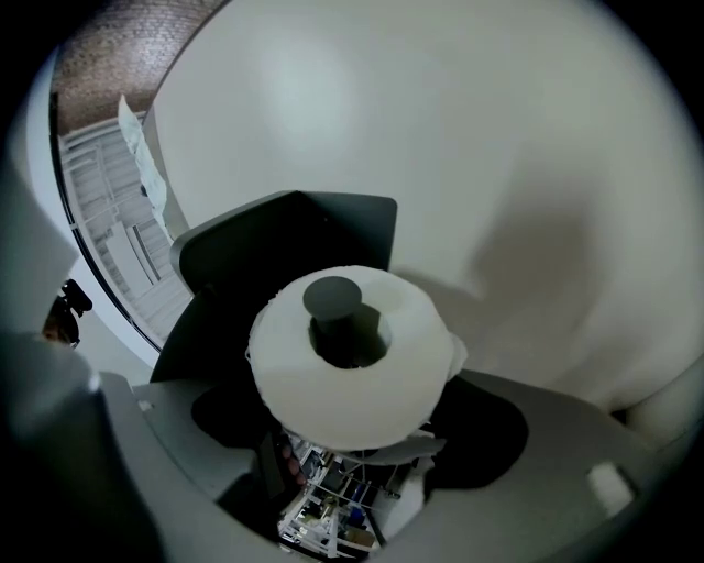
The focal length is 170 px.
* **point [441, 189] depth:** 8.4 centimeters
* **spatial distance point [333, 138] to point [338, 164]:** 1.8 centimeters
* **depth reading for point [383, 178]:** 9.5 centimeters
